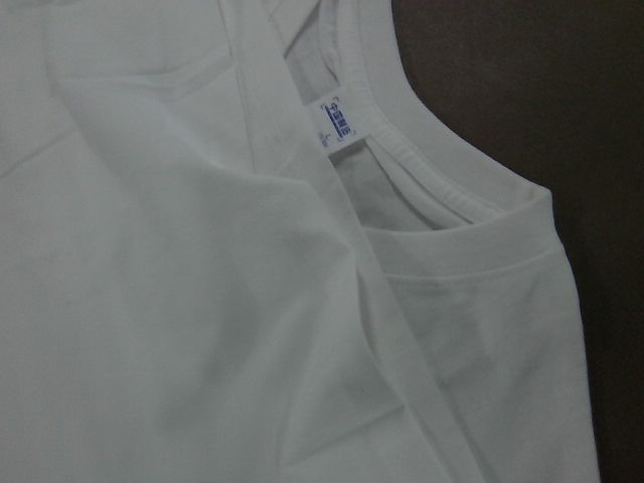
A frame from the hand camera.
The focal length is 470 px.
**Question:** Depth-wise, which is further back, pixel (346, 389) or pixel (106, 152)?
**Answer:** pixel (106, 152)

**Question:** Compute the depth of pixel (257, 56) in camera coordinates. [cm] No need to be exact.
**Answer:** 25 cm

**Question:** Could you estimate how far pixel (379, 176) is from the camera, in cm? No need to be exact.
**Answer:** 22 cm

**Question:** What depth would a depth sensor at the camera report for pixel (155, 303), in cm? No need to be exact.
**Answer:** 24 cm

